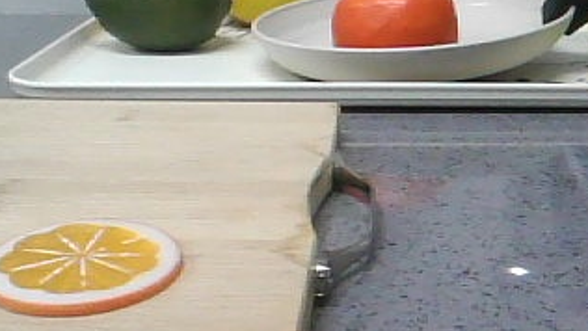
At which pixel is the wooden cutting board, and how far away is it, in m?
(26, 298), 0.248 m
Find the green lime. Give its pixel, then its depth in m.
(140, 2), 0.572 m
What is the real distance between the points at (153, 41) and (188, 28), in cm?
2.4
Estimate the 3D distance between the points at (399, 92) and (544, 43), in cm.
8.7
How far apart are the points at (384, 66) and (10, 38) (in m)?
0.422
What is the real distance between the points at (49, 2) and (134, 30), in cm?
21.2
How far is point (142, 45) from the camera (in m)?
0.586
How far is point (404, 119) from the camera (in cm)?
48.7
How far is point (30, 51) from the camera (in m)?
0.762
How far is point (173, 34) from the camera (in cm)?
58.1
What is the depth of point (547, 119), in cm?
48.3
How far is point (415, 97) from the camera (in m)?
0.481
